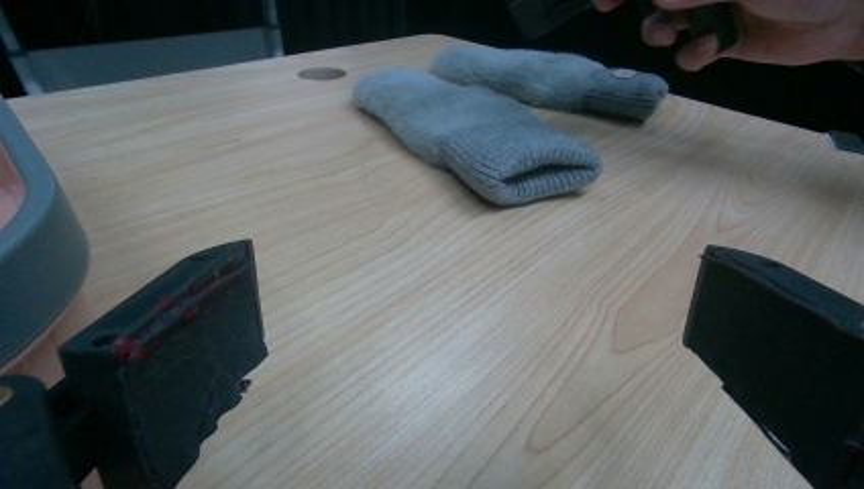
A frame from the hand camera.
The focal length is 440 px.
- I'm curious how long the top mitten near (553, 80) is.
A. 121 mm B. 364 mm C. 210 mm
- C
